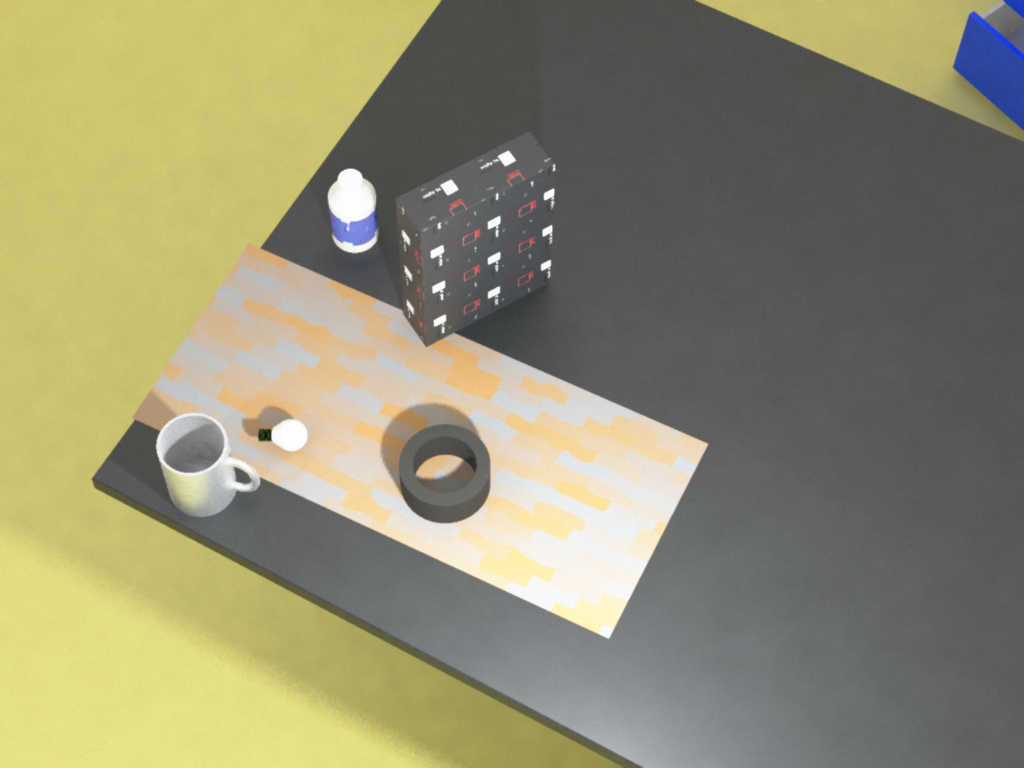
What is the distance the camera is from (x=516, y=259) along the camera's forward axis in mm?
2600

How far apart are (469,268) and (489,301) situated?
10.4 cm

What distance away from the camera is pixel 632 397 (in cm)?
261.9

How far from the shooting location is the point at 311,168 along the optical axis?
12.148 feet

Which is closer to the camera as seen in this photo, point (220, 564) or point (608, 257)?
point (608, 257)

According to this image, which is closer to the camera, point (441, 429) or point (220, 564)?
point (441, 429)

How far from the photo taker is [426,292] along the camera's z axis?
8.332 feet

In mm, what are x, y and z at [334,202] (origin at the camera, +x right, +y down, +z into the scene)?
(-222, -227, 2647)

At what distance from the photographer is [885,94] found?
2.851 m

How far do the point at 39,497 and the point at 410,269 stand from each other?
1105 millimetres

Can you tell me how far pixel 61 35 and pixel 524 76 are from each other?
130.5cm

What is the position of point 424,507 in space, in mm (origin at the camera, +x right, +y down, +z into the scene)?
(-103, 146, 2505)

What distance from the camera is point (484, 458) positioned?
2.521 metres

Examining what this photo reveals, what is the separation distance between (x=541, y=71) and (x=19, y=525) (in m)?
1.157

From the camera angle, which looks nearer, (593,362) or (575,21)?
(593,362)

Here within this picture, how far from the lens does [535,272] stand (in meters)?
2.654

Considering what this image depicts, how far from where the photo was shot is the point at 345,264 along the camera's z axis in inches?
106.70
